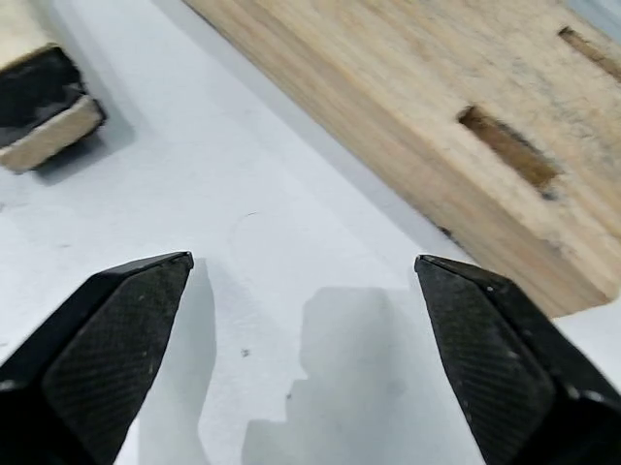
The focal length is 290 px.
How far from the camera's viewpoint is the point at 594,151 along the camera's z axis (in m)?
0.11

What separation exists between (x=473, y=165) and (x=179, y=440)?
0.412ft

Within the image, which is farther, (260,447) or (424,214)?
(424,214)

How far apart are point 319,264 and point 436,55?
94mm

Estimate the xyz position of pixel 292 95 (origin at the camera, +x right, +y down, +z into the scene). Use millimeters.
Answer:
(-9, -70, 134)

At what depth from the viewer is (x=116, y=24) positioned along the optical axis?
0.13 meters

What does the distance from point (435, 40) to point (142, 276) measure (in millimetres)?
137

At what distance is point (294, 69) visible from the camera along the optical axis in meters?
0.12

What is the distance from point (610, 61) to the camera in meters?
0.13

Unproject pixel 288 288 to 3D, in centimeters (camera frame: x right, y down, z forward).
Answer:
(-0.9, 1.4, 10.7)

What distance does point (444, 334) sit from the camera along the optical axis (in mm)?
81

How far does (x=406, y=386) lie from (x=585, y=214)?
8.2 centimetres

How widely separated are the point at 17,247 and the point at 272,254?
8.5 cm

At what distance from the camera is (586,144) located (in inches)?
4.24

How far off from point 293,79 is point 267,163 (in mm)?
40

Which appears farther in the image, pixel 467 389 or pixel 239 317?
pixel 239 317

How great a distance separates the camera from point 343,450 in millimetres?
93

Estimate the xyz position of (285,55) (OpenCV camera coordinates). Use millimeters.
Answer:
(-11, -81, 123)

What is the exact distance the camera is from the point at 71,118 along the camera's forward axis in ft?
0.32

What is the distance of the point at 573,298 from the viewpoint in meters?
0.10

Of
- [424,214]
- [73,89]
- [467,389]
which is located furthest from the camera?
[424,214]

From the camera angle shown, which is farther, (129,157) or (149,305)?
(129,157)

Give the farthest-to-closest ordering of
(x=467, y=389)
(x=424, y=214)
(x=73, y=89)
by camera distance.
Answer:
1. (x=424, y=214)
2. (x=73, y=89)
3. (x=467, y=389)
